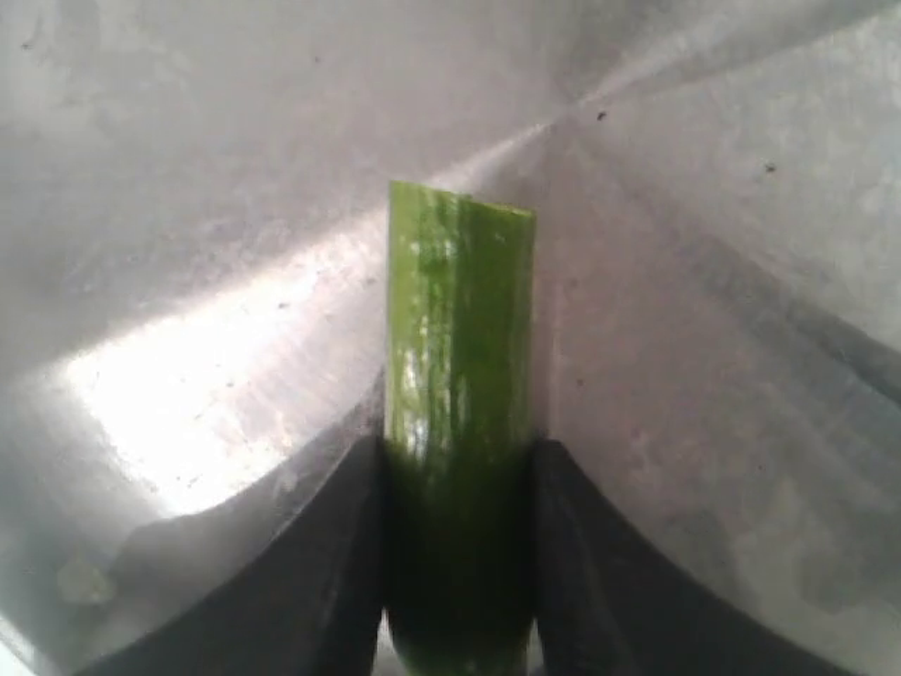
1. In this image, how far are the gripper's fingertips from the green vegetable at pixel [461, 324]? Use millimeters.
34
